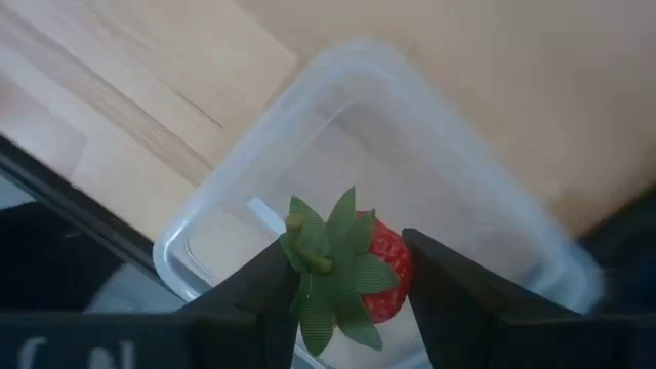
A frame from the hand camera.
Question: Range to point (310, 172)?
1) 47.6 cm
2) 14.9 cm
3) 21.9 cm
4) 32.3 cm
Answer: 3

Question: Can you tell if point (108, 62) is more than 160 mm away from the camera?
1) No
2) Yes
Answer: 2

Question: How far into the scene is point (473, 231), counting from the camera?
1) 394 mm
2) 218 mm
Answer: 2

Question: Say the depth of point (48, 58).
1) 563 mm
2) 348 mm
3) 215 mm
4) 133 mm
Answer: 3

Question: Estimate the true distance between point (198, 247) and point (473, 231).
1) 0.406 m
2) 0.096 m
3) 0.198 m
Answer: 3

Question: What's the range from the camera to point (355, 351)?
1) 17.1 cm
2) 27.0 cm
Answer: 2

